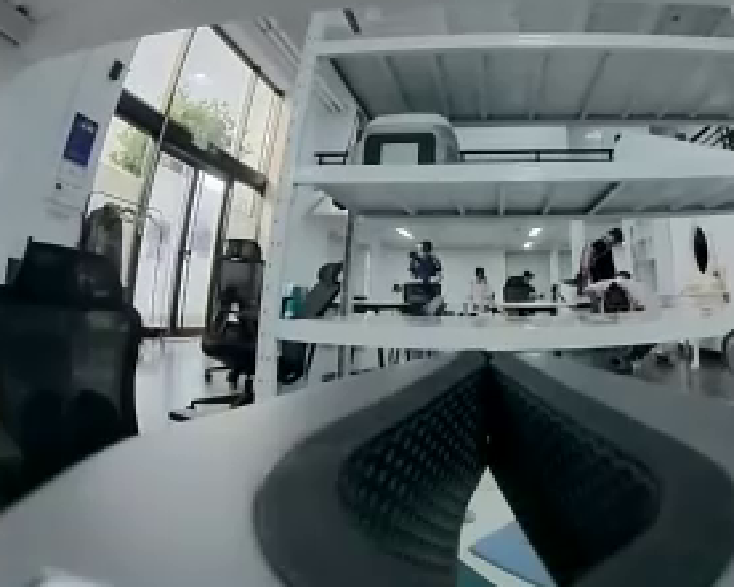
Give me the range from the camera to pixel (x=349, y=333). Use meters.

1.058

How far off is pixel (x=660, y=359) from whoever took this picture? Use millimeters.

3827

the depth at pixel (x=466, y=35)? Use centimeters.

98.0

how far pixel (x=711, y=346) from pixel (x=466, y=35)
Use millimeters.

4316

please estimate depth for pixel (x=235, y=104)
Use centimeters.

588.9

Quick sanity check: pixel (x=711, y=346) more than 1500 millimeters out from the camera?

Yes.

